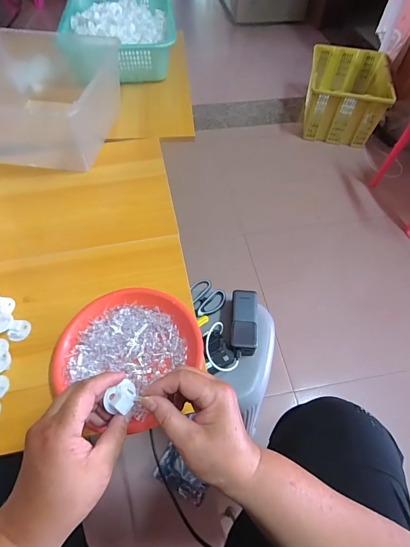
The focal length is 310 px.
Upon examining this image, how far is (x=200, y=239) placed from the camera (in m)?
1.20

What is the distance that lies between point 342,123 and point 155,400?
4.966 feet

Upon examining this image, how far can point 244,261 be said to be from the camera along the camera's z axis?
114.4 cm

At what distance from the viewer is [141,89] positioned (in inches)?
32.89

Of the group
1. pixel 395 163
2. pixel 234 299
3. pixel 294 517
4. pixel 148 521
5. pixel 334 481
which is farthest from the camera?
pixel 395 163

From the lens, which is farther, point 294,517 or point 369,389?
point 369,389

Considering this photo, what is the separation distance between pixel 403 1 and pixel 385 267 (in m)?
1.22

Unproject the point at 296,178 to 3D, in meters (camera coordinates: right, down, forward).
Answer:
(0.411, -0.424, 1.386)

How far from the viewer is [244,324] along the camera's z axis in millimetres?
640

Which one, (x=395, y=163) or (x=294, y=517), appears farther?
(x=395, y=163)

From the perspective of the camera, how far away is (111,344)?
43.5cm

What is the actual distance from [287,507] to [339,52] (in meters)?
1.91

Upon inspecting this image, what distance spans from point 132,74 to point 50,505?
0.91 meters

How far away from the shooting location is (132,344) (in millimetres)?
436

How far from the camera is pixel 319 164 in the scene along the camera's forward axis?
1398 millimetres

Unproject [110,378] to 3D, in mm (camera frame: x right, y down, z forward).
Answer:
(-88, 97, 287)

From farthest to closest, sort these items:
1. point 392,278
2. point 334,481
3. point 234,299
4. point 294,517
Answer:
1. point 392,278
2. point 234,299
3. point 334,481
4. point 294,517

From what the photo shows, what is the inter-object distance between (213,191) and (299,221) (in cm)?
40.3

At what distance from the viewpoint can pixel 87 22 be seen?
82.9 centimetres

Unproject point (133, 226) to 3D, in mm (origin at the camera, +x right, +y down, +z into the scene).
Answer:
(-134, -87, 578)

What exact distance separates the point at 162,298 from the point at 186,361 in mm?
100

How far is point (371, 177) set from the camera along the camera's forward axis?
133.3 cm
